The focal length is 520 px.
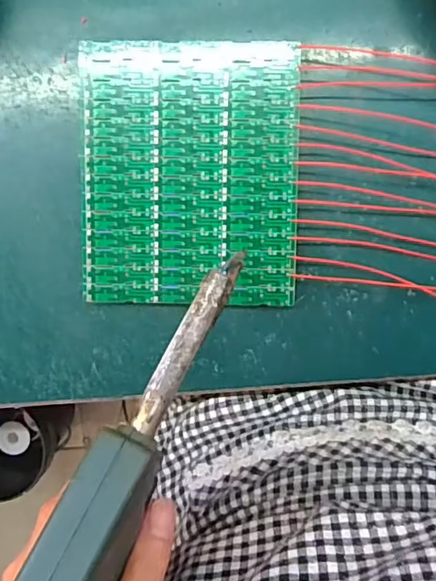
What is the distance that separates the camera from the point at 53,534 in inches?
8.33

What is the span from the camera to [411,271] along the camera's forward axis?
30.9cm

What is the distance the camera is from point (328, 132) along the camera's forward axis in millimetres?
302

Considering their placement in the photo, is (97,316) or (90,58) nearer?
(90,58)

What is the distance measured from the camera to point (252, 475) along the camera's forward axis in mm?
368

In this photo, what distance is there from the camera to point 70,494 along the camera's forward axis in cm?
21.5

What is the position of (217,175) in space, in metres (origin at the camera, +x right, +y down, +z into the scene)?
(0.000, -0.067, 0.298)

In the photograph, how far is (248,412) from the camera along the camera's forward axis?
0.392 metres

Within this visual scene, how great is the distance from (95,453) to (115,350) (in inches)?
4.61

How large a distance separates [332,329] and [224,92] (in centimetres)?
15.5

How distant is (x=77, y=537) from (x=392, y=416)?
0.778ft

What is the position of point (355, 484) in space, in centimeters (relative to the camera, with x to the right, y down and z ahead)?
(9.1, 12.7, 34.3)

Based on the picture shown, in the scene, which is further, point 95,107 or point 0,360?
point 0,360

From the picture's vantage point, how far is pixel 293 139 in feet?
0.953

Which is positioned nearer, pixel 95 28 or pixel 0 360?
pixel 95 28

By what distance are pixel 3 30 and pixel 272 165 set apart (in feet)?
0.594

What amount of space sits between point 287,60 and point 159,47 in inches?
2.88

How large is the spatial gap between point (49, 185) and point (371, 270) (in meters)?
0.203

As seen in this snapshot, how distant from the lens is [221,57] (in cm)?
28.6

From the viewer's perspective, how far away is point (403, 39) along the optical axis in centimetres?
28.7

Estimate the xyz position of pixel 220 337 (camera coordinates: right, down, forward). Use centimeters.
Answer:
(0.2, 2.9, 32.6)
